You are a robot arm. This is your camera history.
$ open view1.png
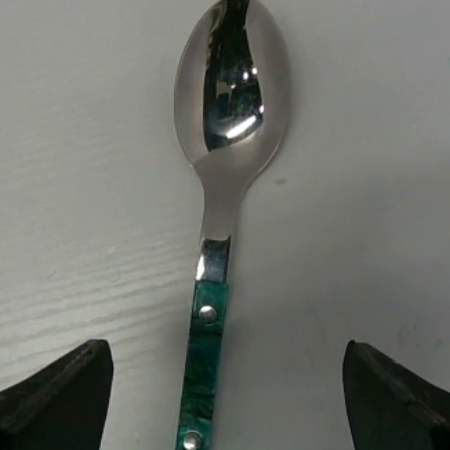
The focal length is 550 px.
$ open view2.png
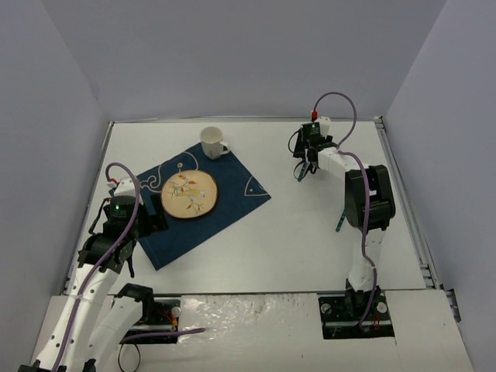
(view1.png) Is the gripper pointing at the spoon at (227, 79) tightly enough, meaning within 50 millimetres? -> Yes.
